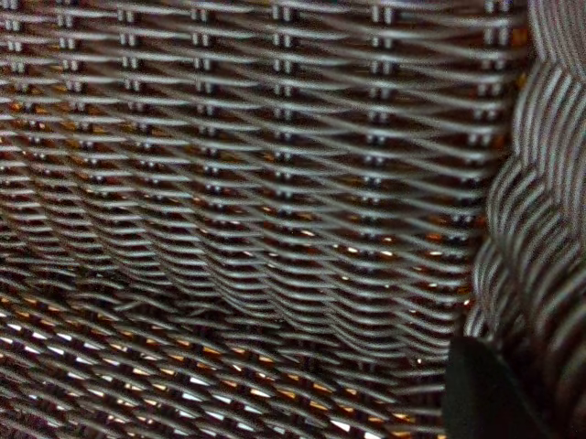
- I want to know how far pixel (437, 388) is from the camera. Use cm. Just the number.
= 21.7
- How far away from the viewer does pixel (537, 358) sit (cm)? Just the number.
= 11.9
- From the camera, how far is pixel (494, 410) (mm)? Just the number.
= 93
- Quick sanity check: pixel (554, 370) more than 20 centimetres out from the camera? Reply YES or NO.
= NO
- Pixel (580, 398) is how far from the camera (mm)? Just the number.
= 104
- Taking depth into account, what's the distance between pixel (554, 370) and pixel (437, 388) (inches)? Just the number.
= 4.3
